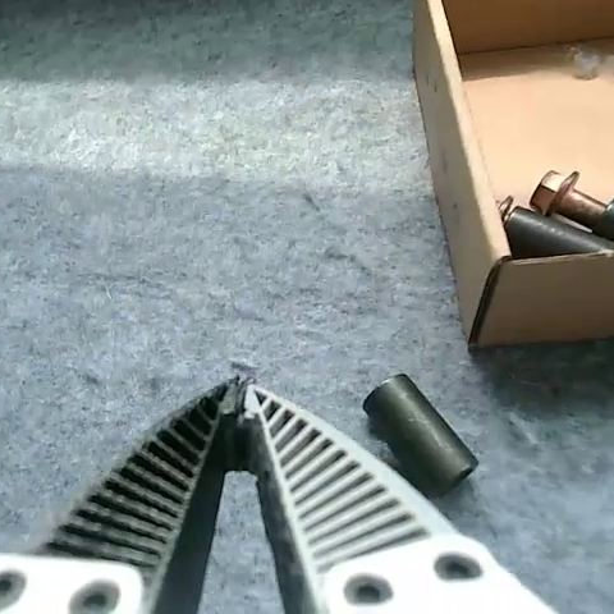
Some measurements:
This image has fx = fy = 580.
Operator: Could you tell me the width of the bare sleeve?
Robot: 0.7 inches
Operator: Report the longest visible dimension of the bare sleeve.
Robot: 1.4 inches
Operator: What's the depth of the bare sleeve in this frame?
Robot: 6.6 inches
